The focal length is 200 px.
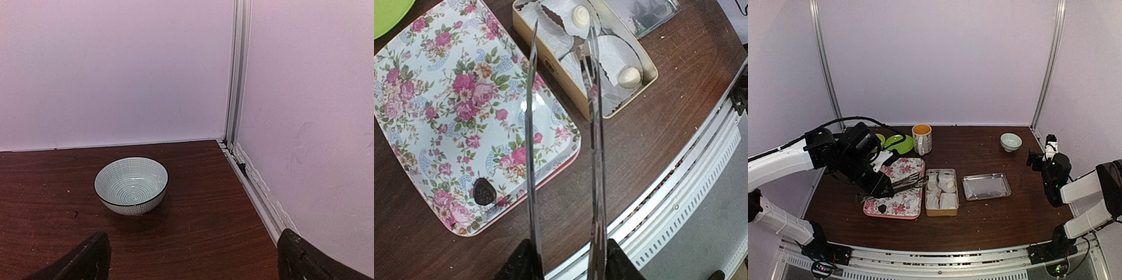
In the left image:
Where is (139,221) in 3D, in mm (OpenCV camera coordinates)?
(-78, 126, 277)

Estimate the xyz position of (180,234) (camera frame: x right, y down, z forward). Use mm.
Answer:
(-14, 137, 262)

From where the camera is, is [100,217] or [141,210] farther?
[100,217]

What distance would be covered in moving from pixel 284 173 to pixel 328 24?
0.836ft

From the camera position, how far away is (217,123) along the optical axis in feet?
1.736

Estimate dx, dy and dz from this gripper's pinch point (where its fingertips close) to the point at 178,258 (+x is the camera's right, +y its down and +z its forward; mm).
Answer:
(-17, 102, 133)

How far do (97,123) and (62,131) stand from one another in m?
0.110

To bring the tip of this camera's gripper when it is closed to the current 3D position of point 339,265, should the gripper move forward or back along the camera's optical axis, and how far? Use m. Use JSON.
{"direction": "back", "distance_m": 0.043}

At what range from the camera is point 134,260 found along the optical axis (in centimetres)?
21.7

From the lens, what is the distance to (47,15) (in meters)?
0.321

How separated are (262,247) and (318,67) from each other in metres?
0.266

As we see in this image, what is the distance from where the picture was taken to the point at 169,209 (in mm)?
303

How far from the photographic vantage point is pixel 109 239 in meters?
0.243

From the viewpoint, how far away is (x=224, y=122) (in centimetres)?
53.0

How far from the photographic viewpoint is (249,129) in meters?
0.454

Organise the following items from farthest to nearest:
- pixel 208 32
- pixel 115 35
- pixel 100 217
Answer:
pixel 208 32 → pixel 115 35 → pixel 100 217

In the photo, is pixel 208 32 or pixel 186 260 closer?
pixel 186 260

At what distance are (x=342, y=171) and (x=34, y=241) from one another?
1.464 feet

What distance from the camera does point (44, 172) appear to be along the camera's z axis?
0.357m

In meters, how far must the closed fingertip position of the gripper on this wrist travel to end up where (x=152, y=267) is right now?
0.169

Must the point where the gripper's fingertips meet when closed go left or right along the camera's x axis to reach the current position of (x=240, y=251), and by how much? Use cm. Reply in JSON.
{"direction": "right", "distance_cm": 6.7}

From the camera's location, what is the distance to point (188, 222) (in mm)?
280

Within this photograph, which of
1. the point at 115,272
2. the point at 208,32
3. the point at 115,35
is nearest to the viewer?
the point at 115,272

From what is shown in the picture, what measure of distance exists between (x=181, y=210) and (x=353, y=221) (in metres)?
0.251

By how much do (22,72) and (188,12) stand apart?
44.2 cm

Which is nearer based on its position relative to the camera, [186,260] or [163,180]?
[186,260]

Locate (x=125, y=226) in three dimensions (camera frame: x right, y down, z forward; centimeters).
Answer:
(-9.6, 13.1, 26.6)
